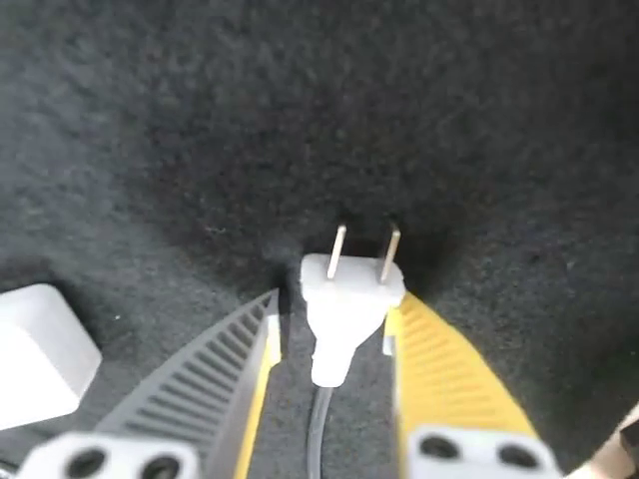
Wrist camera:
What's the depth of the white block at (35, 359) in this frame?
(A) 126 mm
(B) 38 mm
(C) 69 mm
A
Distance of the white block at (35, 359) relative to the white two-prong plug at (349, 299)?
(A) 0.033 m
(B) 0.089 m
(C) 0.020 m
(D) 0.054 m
B
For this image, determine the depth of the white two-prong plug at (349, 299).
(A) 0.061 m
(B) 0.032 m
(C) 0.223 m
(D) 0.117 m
D
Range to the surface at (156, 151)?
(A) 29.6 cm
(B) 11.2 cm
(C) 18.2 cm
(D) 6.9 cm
B
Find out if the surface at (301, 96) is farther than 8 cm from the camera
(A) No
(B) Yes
B
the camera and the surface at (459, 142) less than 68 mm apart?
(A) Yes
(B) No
B
